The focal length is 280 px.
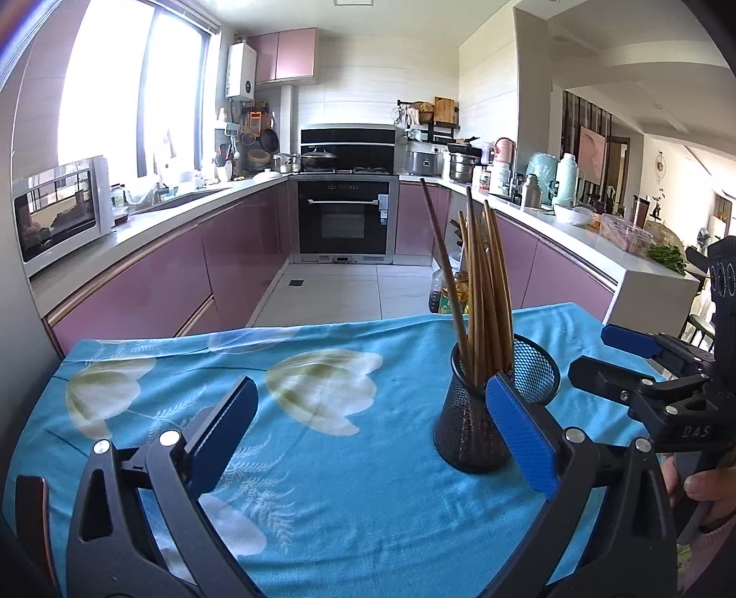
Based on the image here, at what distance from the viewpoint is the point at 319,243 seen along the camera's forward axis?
7.955 feet

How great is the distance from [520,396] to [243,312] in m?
1.550

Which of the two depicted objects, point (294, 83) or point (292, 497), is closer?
point (292, 497)

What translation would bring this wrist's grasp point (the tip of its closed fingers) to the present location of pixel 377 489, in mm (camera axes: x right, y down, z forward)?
(5, 121, 61)

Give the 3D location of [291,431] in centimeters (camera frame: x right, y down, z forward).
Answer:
(-7.4, 12.6, 23.8)

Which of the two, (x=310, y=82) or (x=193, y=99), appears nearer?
(x=193, y=99)

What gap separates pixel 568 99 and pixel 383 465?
402.5 centimetres

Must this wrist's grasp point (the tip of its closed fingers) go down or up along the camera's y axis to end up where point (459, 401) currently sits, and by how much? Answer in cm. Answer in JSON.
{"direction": "down", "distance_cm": 4.2}

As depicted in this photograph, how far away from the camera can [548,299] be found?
825mm

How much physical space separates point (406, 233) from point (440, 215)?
0.342m

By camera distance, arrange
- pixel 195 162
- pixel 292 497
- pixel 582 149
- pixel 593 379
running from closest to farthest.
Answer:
pixel 593 379 < pixel 292 497 < pixel 195 162 < pixel 582 149

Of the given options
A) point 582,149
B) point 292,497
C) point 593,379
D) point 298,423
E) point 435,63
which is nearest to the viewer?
point 593,379

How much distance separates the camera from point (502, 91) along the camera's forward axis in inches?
56.37

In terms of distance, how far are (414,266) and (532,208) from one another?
1489 millimetres

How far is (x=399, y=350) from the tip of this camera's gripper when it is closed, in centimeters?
22.4

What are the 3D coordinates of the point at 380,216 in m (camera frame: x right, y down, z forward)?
(0.077, -0.675, 2.310)

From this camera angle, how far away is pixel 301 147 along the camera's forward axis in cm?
238.6

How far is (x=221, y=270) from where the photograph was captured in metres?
1.154

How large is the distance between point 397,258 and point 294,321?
3.851 feet

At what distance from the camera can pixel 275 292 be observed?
1.996m

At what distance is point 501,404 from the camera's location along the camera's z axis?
0.098 meters

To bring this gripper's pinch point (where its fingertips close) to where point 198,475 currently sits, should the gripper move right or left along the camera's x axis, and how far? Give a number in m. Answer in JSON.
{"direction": "left", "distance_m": 0.050}

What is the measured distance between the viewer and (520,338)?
22.1cm

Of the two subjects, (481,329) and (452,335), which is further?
(452,335)

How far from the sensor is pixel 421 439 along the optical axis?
9.34 inches

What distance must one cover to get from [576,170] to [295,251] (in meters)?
2.224

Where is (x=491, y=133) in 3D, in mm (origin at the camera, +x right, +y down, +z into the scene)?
(905, -1226, 1723)
